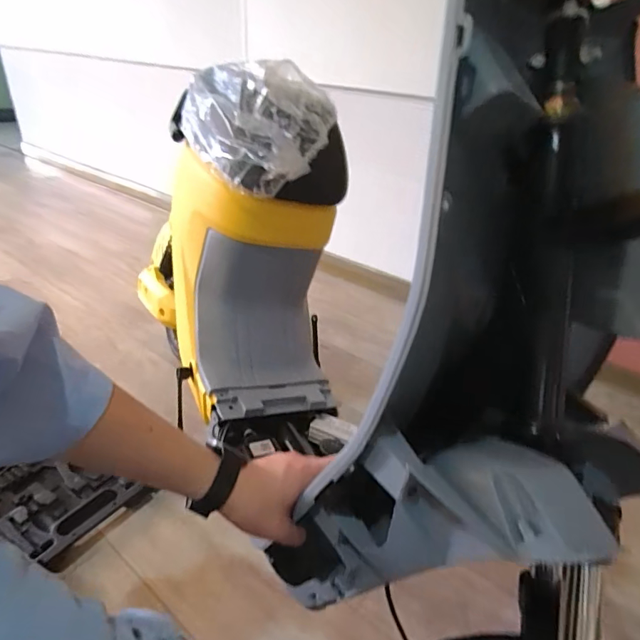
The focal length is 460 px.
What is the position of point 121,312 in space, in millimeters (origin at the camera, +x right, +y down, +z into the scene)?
(-678, -26, 1563)

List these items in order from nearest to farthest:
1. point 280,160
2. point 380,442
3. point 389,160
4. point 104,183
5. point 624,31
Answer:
point 380,442
point 624,31
point 280,160
point 389,160
point 104,183

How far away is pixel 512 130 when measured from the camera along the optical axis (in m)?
0.389

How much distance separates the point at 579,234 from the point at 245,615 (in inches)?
29.64

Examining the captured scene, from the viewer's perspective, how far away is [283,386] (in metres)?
0.828

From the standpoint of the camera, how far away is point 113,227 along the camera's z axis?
2181mm

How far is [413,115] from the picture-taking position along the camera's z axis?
147.3 cm

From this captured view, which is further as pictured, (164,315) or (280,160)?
(164,315)

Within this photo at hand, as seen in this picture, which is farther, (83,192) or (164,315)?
(83,192)

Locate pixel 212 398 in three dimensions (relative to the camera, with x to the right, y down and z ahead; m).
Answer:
(-0.181, 0.133, 0.771)

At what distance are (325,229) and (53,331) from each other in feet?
1.723

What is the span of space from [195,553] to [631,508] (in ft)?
2.885

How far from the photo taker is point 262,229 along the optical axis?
0.748 meters

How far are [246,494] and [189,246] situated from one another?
0.508m

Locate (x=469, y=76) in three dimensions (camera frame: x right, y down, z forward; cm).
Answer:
(10.6, -17.3, 32.5)

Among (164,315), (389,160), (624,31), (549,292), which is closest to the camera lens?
(549,292)

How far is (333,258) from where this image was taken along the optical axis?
1792 mm

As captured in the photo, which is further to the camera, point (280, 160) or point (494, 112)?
point (280, 160)

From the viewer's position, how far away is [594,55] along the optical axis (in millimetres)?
364

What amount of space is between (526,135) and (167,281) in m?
0.918

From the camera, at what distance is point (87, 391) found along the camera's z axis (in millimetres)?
376

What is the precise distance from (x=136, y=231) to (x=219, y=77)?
1.497 m

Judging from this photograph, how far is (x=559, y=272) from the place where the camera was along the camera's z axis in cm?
38.9
